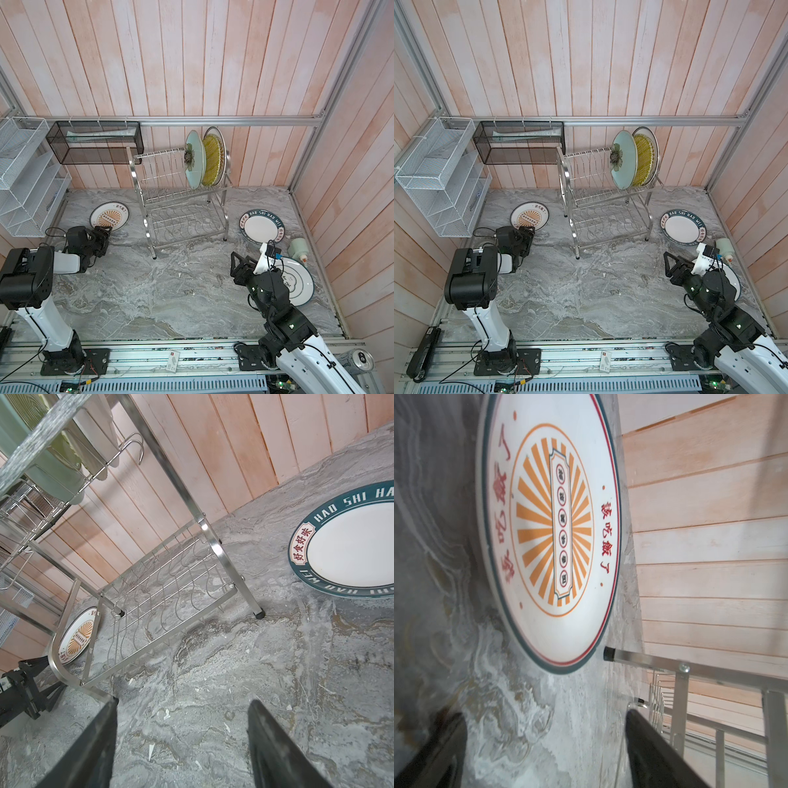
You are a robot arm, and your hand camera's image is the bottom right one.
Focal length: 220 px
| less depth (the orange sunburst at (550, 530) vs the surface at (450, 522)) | The surface at (450, 522) |
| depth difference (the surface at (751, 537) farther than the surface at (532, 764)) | 233 millimetres |
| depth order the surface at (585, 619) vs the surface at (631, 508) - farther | The surface at (631, 508) |
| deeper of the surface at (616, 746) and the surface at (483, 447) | The surface at (616, 746) |
